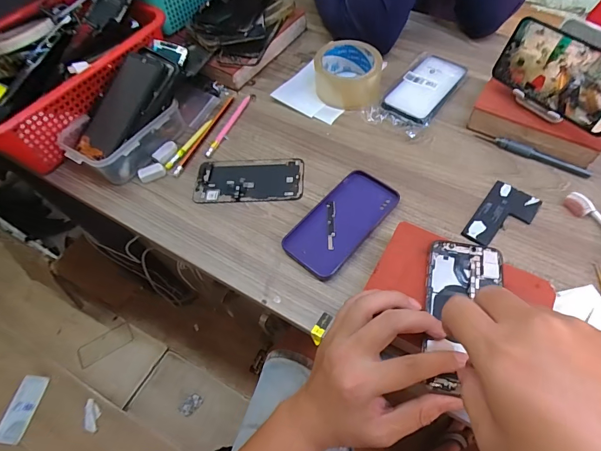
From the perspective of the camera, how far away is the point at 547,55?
0.390 metres

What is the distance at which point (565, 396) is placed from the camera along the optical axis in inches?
5.63

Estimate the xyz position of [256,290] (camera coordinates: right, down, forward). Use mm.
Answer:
(-45, 70, 393)

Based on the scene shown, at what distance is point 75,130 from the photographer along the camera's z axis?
0.506 metres

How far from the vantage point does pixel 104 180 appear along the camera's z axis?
49.0cm

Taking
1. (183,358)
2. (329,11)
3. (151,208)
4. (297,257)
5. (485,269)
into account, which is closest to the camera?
(485,269)

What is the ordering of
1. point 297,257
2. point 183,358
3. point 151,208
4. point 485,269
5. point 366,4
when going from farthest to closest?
1. point 183,358
2. point 366,4
3. point 151,208
4. point 297,257
5. point 485,269

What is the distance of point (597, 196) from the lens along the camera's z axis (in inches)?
15.55

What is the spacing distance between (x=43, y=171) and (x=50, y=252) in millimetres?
606

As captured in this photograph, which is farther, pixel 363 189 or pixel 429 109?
pixel 429 109

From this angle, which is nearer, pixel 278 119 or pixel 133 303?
pixel 278 119

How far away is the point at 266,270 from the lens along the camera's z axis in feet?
1.337

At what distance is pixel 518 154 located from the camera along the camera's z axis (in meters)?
0.441

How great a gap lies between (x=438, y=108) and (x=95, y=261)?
3.133 feet

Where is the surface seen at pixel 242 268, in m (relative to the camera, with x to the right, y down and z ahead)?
(-0.062, 0.048, 0.409)

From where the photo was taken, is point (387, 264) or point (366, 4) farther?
point (366, 4)

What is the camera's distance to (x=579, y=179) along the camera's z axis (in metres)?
0.411

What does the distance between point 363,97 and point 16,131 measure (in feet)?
1.411

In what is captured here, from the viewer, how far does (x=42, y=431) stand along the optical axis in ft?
3.490

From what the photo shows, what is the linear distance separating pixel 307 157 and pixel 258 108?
4.79 inches

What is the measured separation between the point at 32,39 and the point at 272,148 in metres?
0.337

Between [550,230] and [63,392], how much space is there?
121.2 centimetres

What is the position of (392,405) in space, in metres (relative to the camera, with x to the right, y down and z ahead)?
(0.079, 0.152, 0.298)
